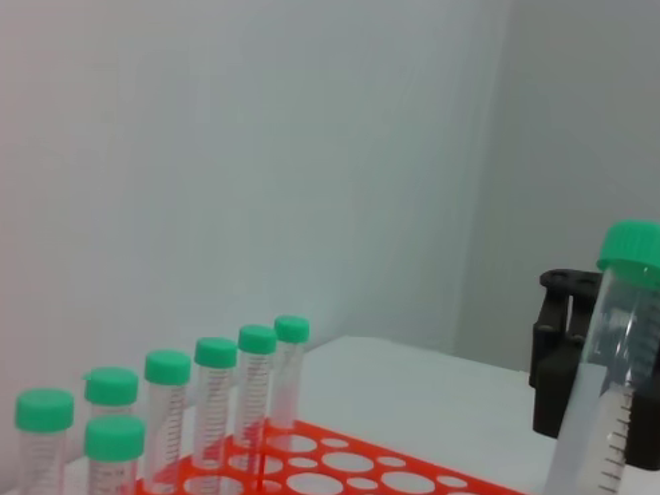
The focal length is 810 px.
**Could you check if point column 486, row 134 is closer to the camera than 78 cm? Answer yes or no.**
No.

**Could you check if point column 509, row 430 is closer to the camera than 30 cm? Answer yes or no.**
No.

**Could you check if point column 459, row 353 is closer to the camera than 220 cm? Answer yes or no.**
Yes.

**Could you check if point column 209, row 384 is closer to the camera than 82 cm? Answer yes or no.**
Yes.

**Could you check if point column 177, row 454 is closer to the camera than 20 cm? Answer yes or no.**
No.

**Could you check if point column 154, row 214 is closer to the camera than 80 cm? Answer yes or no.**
Yes.

